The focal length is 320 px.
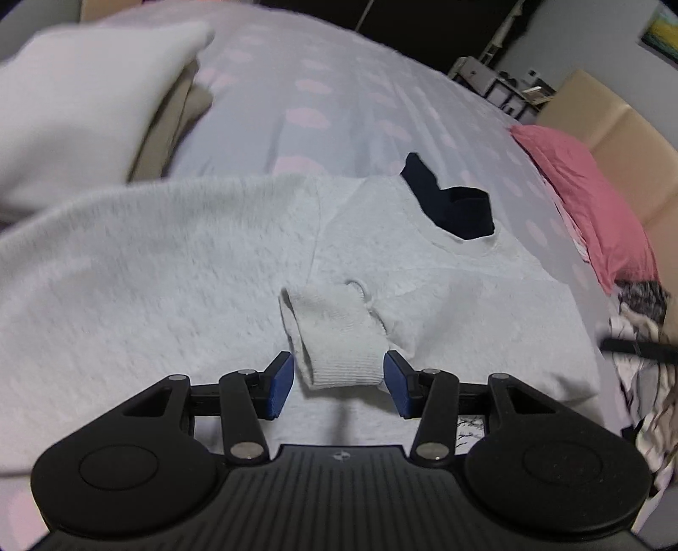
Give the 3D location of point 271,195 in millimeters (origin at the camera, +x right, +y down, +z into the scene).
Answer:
(-63, -77, 269)

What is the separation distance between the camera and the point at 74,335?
0.531ft

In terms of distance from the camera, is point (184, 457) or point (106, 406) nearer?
point (184, 457)

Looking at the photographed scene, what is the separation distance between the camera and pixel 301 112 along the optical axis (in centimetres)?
43.9

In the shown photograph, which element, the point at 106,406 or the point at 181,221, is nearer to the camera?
the point at 106,406

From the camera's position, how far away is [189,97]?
29.4cm

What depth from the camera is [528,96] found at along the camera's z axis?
1.456 m

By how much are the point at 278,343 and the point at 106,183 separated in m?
0.172

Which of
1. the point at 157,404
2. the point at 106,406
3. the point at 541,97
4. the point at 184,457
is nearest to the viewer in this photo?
the point at 184,457

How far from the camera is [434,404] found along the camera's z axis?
79mm

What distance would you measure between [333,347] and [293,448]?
0.151 m

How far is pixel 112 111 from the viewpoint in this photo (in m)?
0.160

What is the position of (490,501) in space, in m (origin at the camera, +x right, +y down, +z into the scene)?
(0.027, 0.039, 0.042)

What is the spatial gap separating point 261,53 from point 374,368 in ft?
2.219

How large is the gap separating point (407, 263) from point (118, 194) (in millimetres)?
267

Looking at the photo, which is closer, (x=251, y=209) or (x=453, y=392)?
(x=453, y=392)

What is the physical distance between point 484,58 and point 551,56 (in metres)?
0.573

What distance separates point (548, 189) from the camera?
86.3 centimetres

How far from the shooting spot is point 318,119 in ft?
1.460

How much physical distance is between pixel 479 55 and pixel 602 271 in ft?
6.717

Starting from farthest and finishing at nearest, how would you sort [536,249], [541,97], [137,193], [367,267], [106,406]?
[541,97] → [536,249] → [367,267] → [137,193] → [106,406]

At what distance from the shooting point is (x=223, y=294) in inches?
9.03

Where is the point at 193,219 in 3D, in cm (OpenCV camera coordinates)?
(-11.4, -4.8, 21.9)
